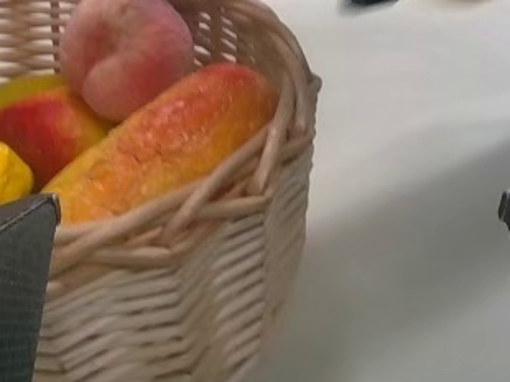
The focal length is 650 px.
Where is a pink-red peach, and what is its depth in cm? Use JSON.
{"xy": [125, 40], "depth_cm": 23.3}
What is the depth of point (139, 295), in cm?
14.9
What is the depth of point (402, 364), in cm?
21.9
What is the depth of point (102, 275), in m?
0.14
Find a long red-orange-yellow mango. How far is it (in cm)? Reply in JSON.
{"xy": [213, 111], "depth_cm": 18.1}
